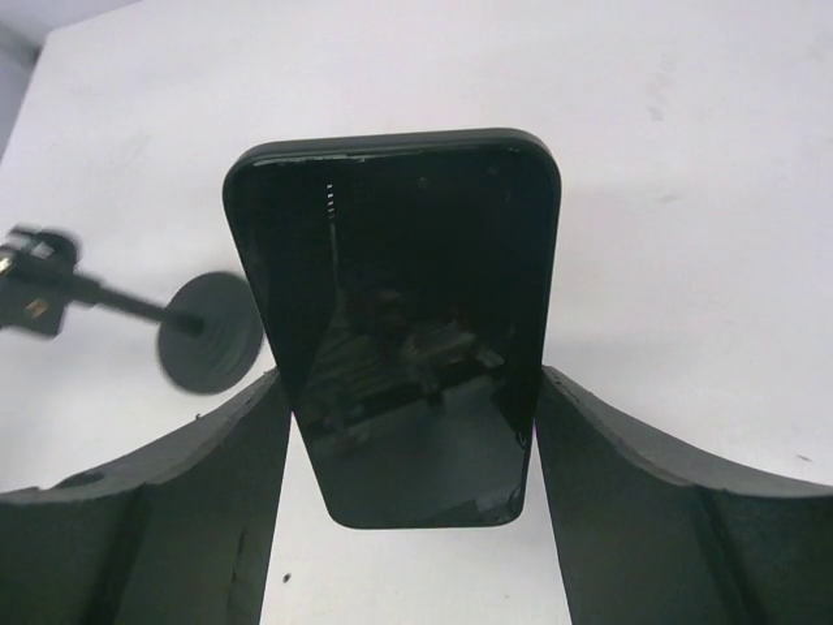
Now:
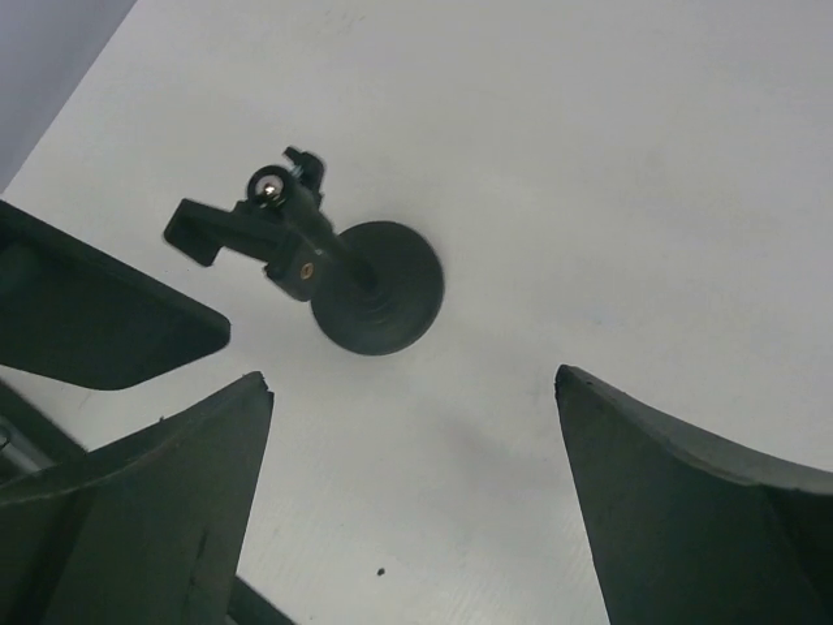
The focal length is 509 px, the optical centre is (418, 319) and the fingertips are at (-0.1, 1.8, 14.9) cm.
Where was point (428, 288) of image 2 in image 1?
[246, 312]
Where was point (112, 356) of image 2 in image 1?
out of view
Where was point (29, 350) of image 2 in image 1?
out of view
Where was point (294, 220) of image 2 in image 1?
[37, 280]
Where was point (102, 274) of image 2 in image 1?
out of view
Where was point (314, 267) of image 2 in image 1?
[48, 305]
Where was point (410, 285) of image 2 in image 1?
[230, 316]
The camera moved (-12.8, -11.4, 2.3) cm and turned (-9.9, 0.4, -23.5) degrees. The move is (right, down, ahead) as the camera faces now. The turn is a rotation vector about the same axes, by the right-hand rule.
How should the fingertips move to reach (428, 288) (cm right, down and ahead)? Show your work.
Same point in image 1: (246, 312)
Lens distortion: small
Corrected for the turn = (246, 312) rotated by (9.9, -0.4, 23.5) degrees = (273, 154)
Parallax in x = 273 − 428 = -155 px
Pixels from centre = 273 − 418 = -145 px
Depth = (focal length × move right − pixels from centre × move ahead) / parallax = (509 × (-12.8) − (-145) × 2.3) / (-155) = (-6515.2 − (-333.5)) / (-155) = -6181.7 / (-155) = 39.9 cm
Right of the camera = (x − centre x) × depth / focal length = (428 − 418) × 39.9 / 509 = 0.8 cm
Down from the camera = (y − centre y) × depth / focal length = (288 − 319) × 39.9 / 509 = -2.4 cm
Offset = (right, down, depth) − fingertips = (0.8, -2.4, 39.9) − (-0.1, 1.8, 14.9) = (0.9, -4.2, 25.0) cm
Would the fingertips close on that exact spot? no
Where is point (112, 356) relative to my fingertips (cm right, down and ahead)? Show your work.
Same point in image 1: out of view, so can't triangulate
Depth by eye ≈ 16.9 cm
Right of the camera = (x − centre x) × depth / focal length = (112 − 418) × 16.9 / 509 = -10.2 cm
Down from the camera = (y − centre y) × depth / focal length = (356 − 319) × 16.9 / 509 = 1.2 cm
Offset = (right, down, depth) − fingertips = (-10.2, 1.2, 16.9) − (-0.1, 1.8, 14.9) = (-10.1, -0.6, 2.0) cm
Would the fingertips close on that exact spot? no
